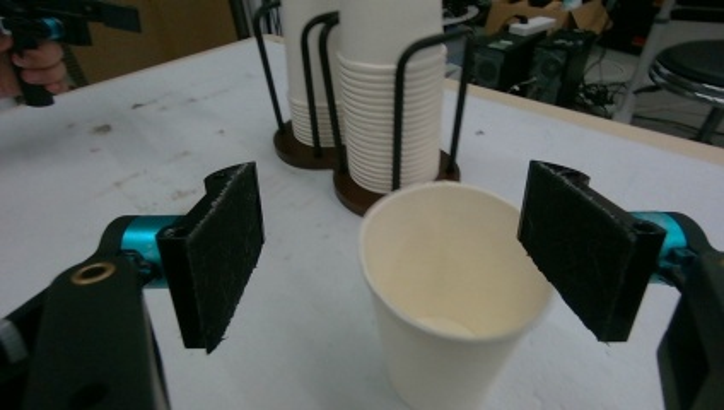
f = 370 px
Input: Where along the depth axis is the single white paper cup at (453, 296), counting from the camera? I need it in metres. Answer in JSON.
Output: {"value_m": 0.197}
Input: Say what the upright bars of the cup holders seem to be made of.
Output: Black metal wire
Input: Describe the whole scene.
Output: A white paper cup stands on a light-colored table between the two black jaws of a gripper. Behind it are stacks of similar cups in black wire holders with dark brown round bases. A hand holding a black device is at the upper left, and the background has a stool, cables and black electronic equipment.
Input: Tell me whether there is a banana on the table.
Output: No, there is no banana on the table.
